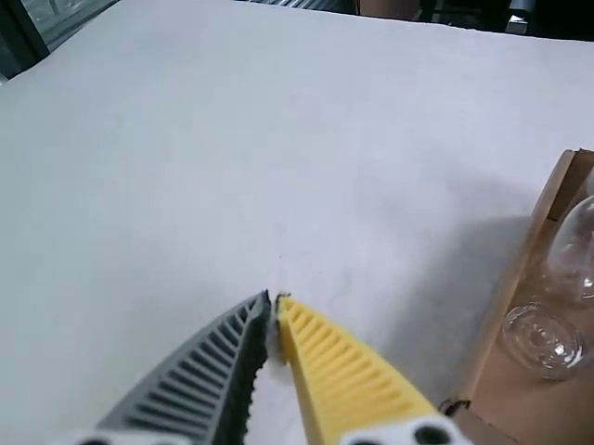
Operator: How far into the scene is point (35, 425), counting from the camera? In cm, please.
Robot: 21.3 centimeters
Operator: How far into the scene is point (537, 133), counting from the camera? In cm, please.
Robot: 30.6 centimeters
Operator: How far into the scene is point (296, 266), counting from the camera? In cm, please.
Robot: 25.5 centimeters
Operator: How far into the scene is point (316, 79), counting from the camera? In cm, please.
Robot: 36.7 centimeters
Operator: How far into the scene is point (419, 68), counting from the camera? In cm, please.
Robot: 36.3 centimeters
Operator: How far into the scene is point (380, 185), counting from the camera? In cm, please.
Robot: 28.8 centimeters
